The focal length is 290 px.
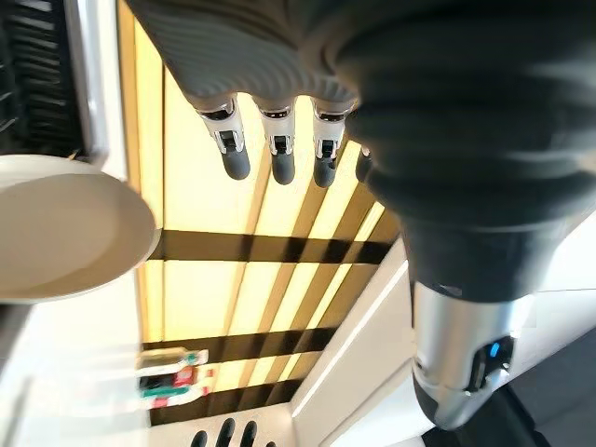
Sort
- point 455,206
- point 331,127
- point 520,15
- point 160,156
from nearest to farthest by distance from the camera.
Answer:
1. point 520,15
2. point 455,206
3. point 331,127
4. point 160,156

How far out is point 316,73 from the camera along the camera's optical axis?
0.072m

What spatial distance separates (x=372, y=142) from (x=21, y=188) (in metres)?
0.397

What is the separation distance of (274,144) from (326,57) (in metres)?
0.126

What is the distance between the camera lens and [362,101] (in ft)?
0.209

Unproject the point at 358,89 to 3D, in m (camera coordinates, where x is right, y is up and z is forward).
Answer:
(0.012, 0.032, 0.062)

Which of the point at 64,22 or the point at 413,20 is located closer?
the point at 413,20

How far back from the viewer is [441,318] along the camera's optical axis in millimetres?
94

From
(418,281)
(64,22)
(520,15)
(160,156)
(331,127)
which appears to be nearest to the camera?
(520,15)

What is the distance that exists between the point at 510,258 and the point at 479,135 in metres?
0.034

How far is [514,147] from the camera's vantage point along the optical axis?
0.053 meters

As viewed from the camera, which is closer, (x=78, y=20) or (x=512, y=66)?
(x=512, y=66)

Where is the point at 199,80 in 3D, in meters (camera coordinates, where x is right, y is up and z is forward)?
(-0.033, 0.050, 0.092)

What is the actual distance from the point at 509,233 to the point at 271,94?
0.078 meters

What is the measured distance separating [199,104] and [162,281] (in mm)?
931

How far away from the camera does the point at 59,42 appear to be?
0.389 metres

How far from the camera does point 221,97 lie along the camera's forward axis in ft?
0.357

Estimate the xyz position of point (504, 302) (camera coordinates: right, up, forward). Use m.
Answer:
(0.056, -0.017, 0.082)

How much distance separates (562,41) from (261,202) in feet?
2.694

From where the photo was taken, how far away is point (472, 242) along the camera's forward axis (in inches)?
2.67

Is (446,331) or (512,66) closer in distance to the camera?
(512,66)

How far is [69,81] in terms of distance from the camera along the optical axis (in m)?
0.420

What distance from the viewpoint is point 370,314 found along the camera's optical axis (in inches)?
43.05
